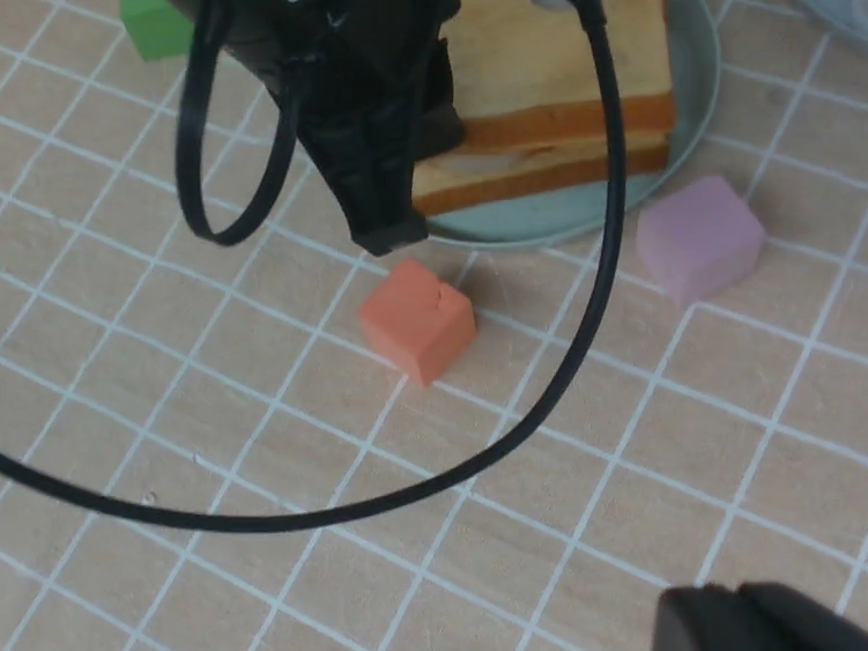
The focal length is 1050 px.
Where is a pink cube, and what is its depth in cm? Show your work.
Location: (699, 234)
Edges: (673, 194), (726, 286)
Size in the image = √((726 − 673)² + (286 − 194)²) = 106 px
Actual size ≈ 4.6 cm
Distance from the camera = focal length × actual size ÷ size in the image = 1050 × 4.6 ÷ 106 = 45.6 cm
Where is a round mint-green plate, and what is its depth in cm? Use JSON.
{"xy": [541, 219], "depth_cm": 48.8}
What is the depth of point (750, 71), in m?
0.497
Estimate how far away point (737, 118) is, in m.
0.488
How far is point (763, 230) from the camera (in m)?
0.427
